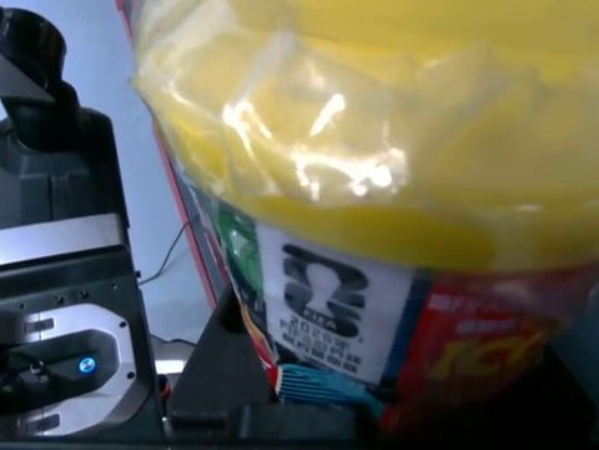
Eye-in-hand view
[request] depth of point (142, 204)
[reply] It's roughly 149.5 centimetres from the lens.
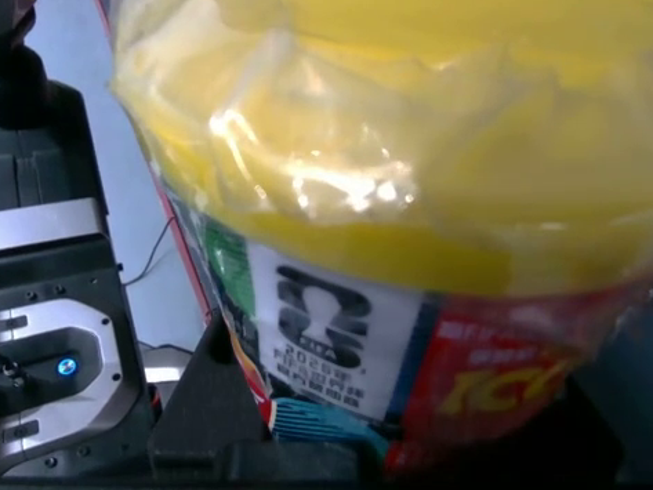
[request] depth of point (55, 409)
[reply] It's roughly 38.3 centimetres from the lens.
